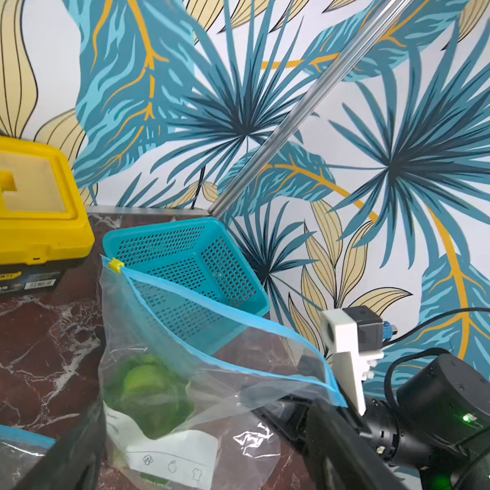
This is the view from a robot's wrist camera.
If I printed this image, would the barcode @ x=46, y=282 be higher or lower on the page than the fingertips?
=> higher
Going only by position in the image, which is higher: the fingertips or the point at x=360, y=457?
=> the fingertips
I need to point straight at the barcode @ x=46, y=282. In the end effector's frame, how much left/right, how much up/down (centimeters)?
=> 26 to the left, 16 down
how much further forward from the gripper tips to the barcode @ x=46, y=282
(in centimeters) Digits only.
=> 32
